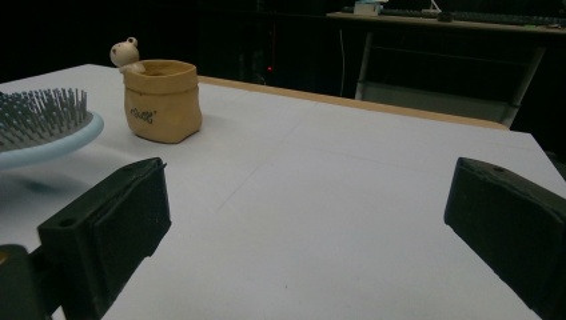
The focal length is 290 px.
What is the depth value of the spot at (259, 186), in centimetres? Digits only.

26.1

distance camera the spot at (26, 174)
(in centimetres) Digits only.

26.5

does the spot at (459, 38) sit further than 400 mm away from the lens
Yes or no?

Yes.

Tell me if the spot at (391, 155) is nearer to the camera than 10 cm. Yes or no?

No.

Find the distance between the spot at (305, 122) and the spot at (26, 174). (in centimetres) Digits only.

30.1

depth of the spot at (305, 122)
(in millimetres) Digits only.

390

